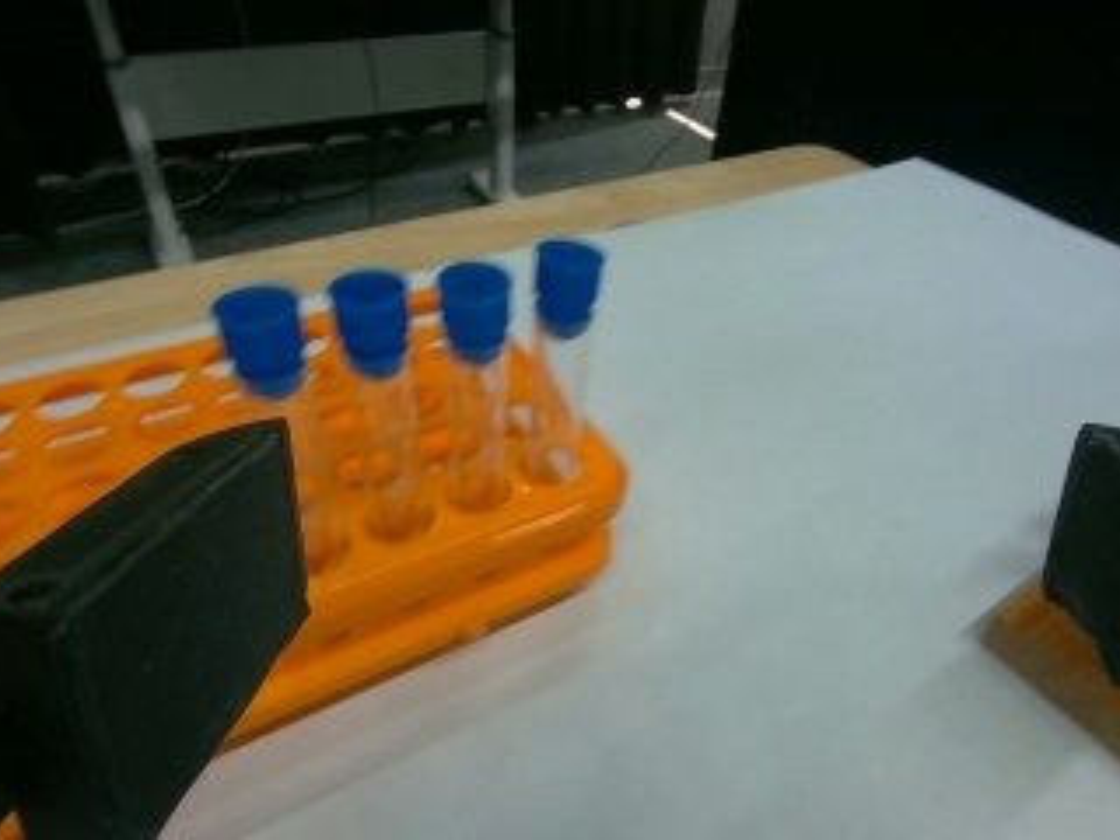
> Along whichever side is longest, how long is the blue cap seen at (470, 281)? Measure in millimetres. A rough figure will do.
Roughly 21 millimetres.
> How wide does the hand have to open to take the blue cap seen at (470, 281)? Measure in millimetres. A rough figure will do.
Close to 14 millimetres.
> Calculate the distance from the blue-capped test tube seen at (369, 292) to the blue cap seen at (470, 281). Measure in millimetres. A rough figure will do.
That's roughly 21 millimetres.
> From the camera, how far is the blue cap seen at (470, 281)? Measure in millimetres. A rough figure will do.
Close to 162 millimetres.
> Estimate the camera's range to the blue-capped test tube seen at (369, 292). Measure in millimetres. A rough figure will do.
The camera is 158 millimetres from the blue-capped test tube seen at (369, 292).
